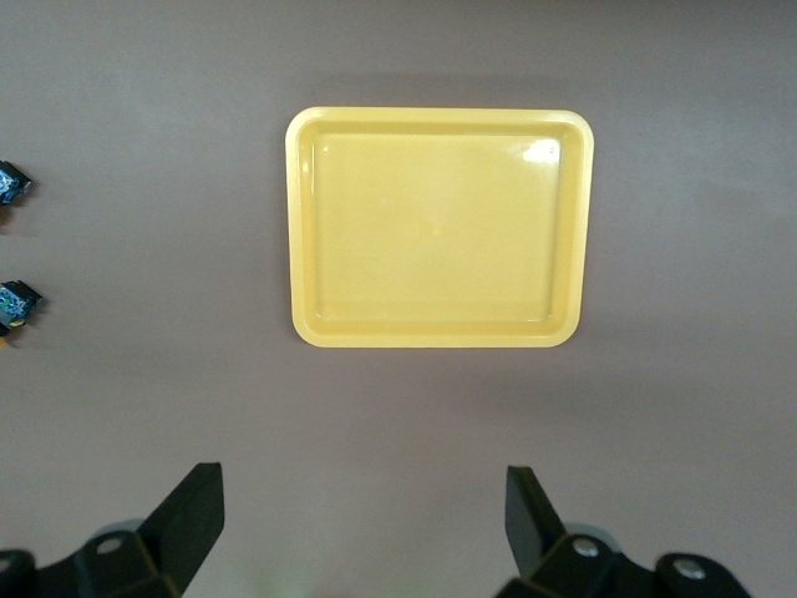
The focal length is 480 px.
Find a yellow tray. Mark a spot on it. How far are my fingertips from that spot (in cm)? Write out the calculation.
Where the fingertips would meet: at (369, 476), depth ≈ 16.4 cm
Yellow tray: at (437, 116), depth ≈ 50.9 cm
Ahead = object depth - fingertip depth = 50.9 - 16.4 = 34.5 cm
Right of the fingertips ≈ 4.9 cm
Down from the fingertips ≈ -25.5 cm
Total distance = √(ahead² + right² + down²) = √(34.5² + 4.9² + (-25.5)²) = 43.2 cm
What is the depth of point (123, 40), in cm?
51.1
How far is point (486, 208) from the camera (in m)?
0.555
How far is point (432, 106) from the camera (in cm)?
53.0
